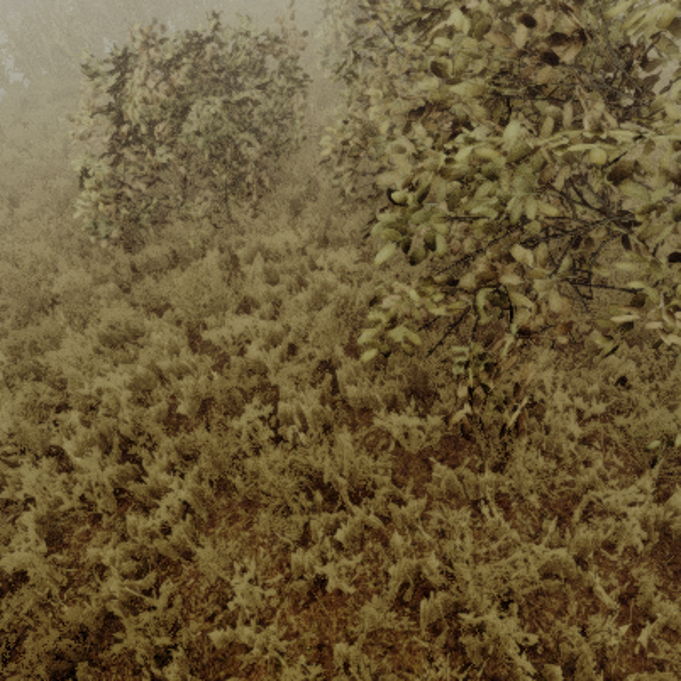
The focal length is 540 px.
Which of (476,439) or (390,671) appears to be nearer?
(390,671)

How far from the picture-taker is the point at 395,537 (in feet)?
13.7

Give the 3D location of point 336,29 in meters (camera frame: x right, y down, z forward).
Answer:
(-0.08, -5.43, 8.88)

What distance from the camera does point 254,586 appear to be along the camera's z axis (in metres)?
3.93

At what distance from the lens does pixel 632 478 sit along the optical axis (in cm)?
439

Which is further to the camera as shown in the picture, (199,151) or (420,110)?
(199,151)

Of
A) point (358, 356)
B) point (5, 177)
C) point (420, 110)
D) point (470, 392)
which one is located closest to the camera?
point (470, 392)

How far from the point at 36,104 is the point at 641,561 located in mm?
14037

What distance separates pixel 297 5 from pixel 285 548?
14.2m

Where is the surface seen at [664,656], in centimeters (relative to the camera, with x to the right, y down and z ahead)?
(190, 183, 358)

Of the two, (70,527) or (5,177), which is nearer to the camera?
(70,527)

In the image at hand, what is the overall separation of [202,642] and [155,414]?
2040 millimetres

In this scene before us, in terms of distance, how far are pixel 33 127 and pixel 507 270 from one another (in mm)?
10738

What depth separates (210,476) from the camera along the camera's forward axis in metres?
4.87

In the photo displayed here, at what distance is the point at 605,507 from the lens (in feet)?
14.1

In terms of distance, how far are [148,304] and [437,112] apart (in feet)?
13.5

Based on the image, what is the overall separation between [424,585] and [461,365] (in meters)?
1.66

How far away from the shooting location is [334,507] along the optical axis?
459 cm

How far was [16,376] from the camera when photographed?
19.7 ft

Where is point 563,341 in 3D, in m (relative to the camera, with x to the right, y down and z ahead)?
(1.34, -0.02, 3.38)

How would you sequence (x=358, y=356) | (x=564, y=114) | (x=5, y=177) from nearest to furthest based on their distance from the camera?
(x=564, y=114) → (x=358, y=356) → (x=5, y=177)

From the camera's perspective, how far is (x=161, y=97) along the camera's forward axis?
233 inches

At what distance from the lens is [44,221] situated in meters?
7.36
